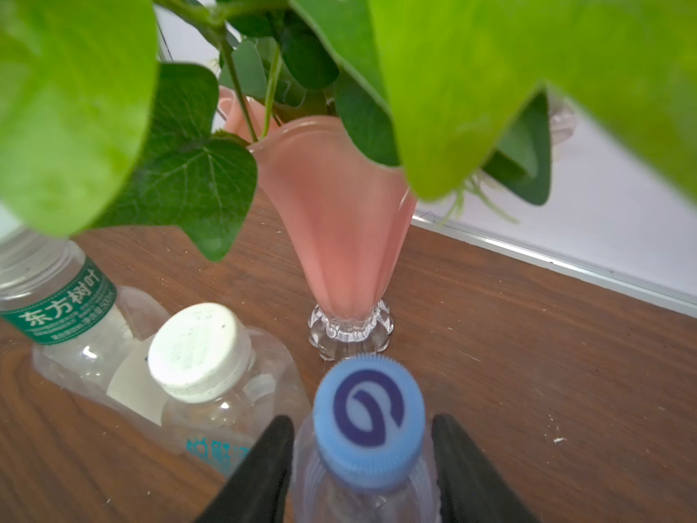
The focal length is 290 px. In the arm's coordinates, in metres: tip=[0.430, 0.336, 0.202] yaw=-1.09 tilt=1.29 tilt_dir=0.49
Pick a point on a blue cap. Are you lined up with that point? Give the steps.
Blue cap: pixel (368, 406)
Going straight down, the gripper lands at: (352, 430)
Gap right in the picture ≈ 0.005 m
Gap up in the picture ≈ 0.002 m
Picture right, in the arm's axes = (cos(yaw), sin(yaw)) = (cos(-1.09), sin(-1.09)) = (0.462, -0.887)
Picture up, in the arm's axes = (-sin(yaw), cos(yaw)) = (0.887, 0.462)
Move = gap right × picture right + gap up × picture up = 0.005 × (0.462, -0.887) + 0.002 × (0.887, 0.462) = (0.004, -0.004) m
New position = tip + move = (0.430, 0.336) + (0.004, -0.004) = (0.434, 0.332) m
Length of the move = √(0.004² + (-0.004)²) = 0.006 m
Lined up (within 0.02 m)? 0.006 < 0.02, so yes
